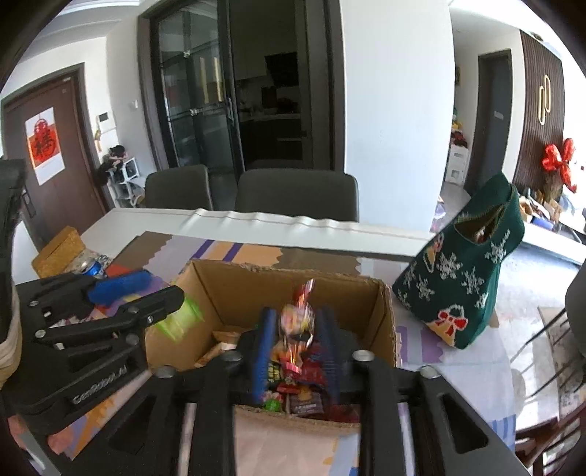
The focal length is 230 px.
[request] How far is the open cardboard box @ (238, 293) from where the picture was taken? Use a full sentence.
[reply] The open cardboard box @ (238, 293) is at a depth of 28 cm.
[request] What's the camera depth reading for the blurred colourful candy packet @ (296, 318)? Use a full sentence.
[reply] The distance from the camera to the blurred colourful candy packet @ (296, 318) is 11 cm.
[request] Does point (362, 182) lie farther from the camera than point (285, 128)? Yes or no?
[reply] no
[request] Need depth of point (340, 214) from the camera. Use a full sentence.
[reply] From where the picture was taken, point (340, 214) is about 61 cm away.
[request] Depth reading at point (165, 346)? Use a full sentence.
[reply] From the lens, point (165, 346) is about 20 cm away.
